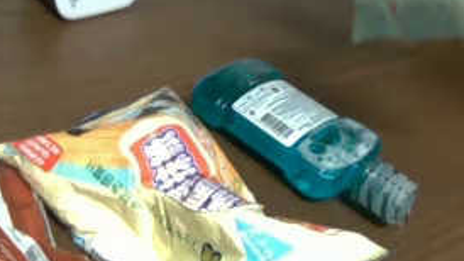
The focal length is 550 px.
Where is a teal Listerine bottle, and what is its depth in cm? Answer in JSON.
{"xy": [319, 146], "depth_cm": 36.7}
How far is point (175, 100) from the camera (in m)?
0.361
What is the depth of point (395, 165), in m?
0.421
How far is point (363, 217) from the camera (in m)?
0.373
